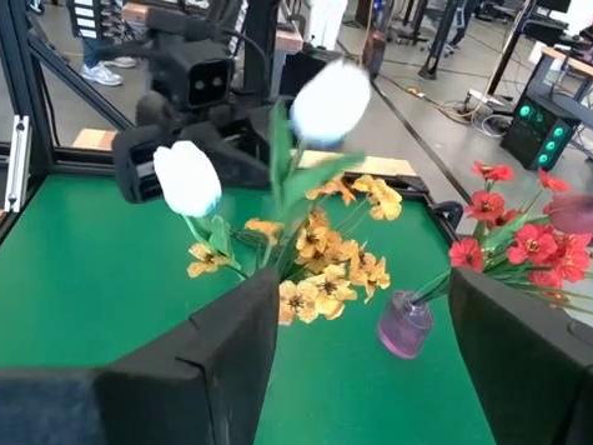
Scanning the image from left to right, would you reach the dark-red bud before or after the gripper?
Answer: After.
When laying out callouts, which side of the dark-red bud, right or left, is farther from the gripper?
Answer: Right.
